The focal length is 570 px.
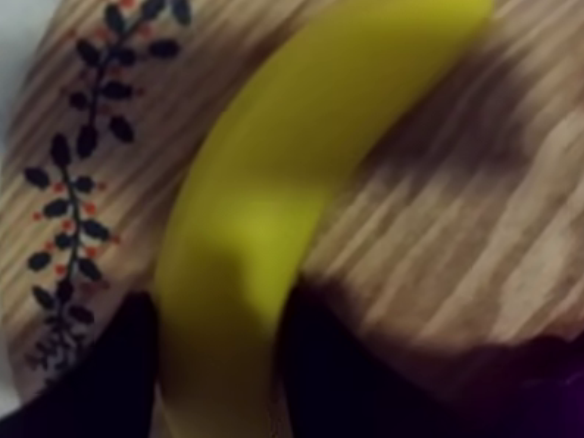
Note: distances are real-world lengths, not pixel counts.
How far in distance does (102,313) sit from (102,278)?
0.034 feet

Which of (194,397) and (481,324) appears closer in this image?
(194,397)

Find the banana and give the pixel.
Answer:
(292, 188)

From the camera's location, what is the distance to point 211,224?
0.400ft

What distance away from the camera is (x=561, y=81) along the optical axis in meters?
0.148

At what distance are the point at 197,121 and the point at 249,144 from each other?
2.9 cm

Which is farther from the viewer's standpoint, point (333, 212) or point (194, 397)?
point (333, 212)

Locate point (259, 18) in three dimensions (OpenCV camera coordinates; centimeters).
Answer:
(-0.7, -5.1, 13.9)

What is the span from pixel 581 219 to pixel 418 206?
0.053 metres

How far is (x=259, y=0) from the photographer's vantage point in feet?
0.452

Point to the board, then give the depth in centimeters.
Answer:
(542, 232), 15.6 centimeters

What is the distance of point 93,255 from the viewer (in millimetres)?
148

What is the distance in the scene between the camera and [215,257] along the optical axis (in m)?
0.123

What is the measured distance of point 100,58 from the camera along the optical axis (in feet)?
0.447

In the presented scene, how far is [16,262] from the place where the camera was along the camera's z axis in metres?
0.147

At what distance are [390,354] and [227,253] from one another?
68 millimetres

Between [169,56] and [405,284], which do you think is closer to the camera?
[169,56]

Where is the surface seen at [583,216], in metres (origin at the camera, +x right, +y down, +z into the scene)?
(0.088, 0.000, 0.155)

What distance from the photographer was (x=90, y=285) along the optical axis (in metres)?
0.149
